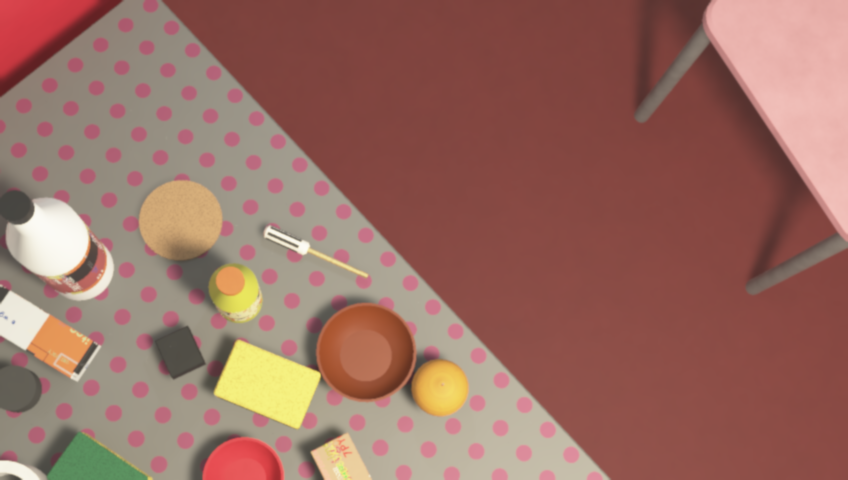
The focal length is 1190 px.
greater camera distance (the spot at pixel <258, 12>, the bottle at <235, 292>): the spot at pixel <258, 12>
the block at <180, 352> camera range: 4.5 ft
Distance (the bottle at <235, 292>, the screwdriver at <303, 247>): 0.5 ft
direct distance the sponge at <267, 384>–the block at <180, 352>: 0.4 ft
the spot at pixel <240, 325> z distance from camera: 4.6 ft
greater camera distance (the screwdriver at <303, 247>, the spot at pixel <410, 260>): the spot at pixel <410, 260>
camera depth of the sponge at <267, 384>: 4.4 ft
